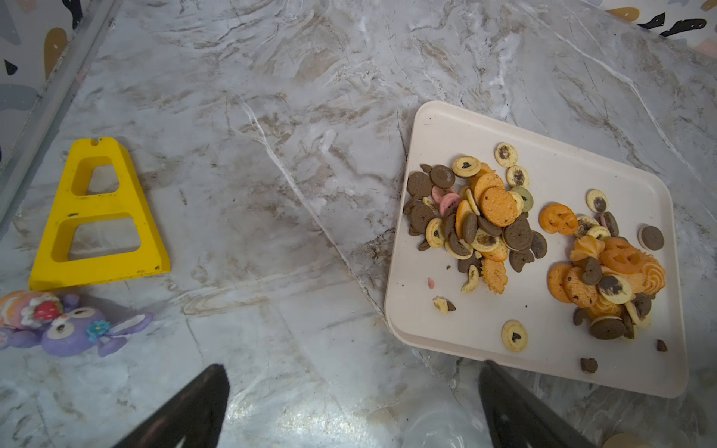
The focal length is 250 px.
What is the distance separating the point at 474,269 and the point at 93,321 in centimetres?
34.9

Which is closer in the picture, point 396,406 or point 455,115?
point 396,406

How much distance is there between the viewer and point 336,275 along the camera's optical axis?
0.846 ft

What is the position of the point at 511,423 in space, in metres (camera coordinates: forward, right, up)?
(0.077, 0.049, -0.055)

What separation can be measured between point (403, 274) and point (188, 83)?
0.980 feet

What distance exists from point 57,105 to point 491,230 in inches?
17.96

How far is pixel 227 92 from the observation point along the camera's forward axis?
274mm

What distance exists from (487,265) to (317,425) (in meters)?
0.225

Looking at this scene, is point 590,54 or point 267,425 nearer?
point 267,425

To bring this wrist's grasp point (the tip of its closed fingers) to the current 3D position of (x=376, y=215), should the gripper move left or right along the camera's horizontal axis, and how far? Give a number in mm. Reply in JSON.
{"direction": "right", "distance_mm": 25}

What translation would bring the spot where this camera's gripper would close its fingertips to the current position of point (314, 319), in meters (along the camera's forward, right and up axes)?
(0.151, -0.039, -0.029)

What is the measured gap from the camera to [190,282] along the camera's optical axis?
234 mm

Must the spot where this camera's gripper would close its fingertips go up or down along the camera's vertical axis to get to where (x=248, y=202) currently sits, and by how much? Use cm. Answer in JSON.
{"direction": "up", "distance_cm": 7.9}

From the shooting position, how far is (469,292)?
0.902 feet

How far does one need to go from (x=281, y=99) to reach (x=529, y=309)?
14.24 inches

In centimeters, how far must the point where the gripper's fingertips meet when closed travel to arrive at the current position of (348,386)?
17.0

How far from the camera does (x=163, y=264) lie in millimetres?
222

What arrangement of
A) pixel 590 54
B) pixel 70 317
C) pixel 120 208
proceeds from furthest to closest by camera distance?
pixel 590 54 → pixel 120 208 → pixel 70 317

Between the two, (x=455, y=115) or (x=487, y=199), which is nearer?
(x=487, y=199)

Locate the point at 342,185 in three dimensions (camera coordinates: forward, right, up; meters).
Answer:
(0.277, -0.013, 0.049)

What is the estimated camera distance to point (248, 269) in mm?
244

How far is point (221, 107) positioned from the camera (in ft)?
0.884

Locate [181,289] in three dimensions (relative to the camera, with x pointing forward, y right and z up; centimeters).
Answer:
(23.1, -15.9, -4.8)

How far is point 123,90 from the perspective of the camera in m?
0.255

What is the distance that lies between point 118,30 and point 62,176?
0.162 m

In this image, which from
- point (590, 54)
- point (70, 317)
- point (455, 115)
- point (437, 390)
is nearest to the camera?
point (70, 317)

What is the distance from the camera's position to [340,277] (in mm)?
258
